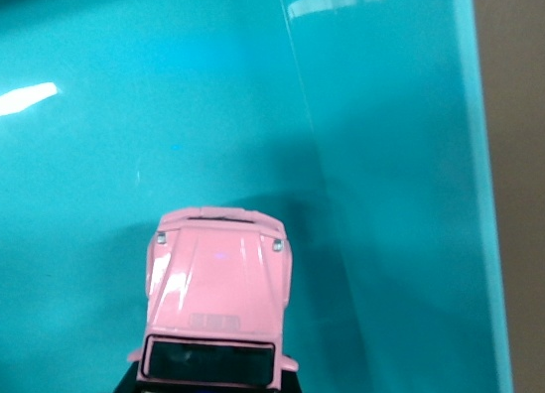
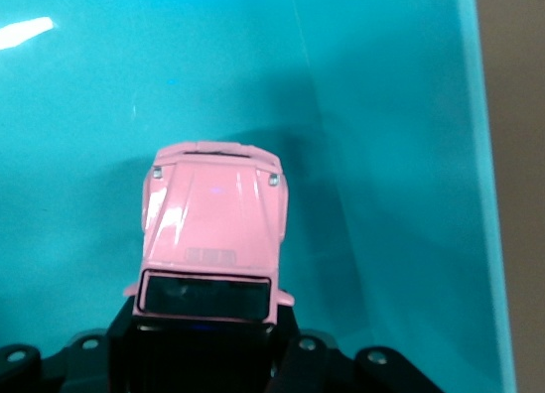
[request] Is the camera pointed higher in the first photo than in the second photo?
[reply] Yes.
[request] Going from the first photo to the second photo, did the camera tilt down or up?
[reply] Down.
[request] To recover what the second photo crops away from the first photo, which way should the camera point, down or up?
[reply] Up.
